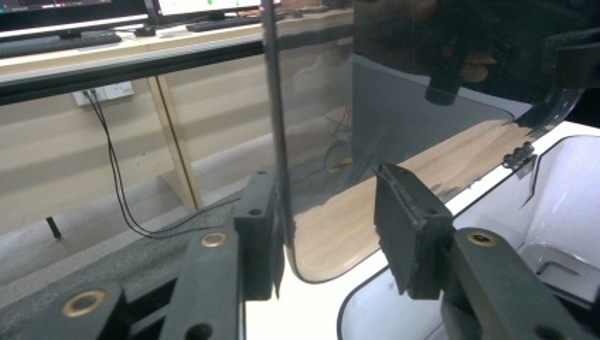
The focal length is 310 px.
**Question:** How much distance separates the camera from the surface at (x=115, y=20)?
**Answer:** About 1.25 m

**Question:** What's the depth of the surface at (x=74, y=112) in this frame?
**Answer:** About 0.98 m

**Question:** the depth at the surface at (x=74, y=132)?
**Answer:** About 1.00 m

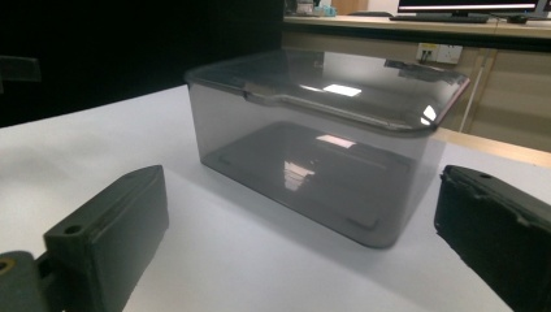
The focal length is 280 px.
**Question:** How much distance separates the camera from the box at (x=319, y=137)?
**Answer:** About 0.20 m

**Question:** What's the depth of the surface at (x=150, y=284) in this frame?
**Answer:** About 0.19 m

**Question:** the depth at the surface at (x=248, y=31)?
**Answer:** About 1.43 m

